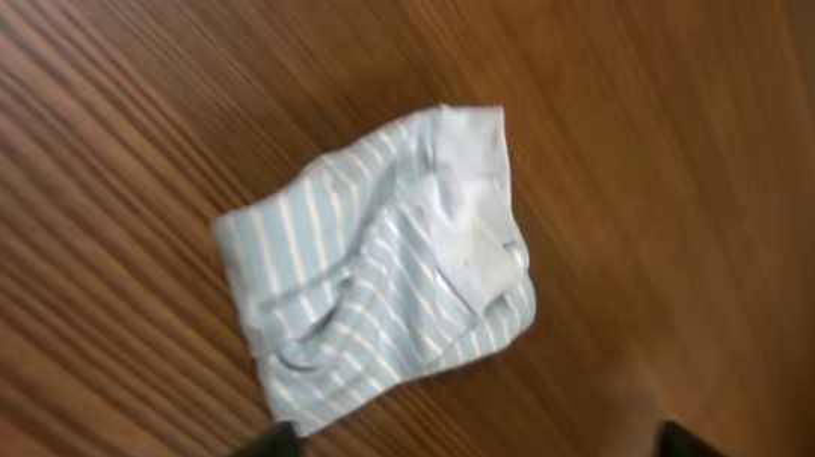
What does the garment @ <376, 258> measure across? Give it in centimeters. 13.4 centimeters.
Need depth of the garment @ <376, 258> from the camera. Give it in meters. 0.206 meters.
